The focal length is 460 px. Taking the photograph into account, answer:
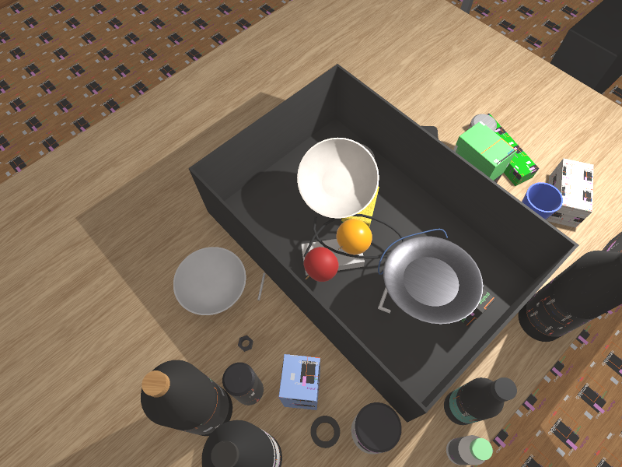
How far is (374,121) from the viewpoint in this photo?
102.5 cm

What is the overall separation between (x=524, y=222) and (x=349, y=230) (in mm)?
326

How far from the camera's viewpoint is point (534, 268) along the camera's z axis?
0.922 metres

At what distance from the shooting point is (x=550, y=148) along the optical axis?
3.594 feet

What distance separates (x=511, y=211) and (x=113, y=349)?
2.661 feet

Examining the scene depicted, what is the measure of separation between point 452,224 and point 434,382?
0.342 metres

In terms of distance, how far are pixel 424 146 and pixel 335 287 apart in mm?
343

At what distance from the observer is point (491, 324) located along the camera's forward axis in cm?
90.4

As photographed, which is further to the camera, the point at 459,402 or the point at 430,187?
the point at 430,187

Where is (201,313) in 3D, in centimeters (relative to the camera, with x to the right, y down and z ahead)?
(-21.2, 15.5, 89.1)

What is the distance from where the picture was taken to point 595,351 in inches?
70.83

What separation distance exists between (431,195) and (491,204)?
164 mm

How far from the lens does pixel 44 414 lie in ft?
2.780

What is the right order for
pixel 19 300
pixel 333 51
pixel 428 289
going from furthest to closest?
pixel 333 51 → pixel 19 300 → pixel 428 289

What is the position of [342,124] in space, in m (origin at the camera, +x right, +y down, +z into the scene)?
(0.078, -0.271, 1.137)

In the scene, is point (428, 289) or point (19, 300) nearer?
point (428, 289)

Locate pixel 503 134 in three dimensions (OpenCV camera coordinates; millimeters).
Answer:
(448, -231, 1068)

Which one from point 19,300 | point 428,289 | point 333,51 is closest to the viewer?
point 428,289

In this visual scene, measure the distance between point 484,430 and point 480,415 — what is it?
0.150m

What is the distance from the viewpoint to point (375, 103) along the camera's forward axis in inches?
38.57

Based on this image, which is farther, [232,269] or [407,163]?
[407,163]

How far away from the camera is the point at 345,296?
93.5 cm

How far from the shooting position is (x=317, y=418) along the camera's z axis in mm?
817
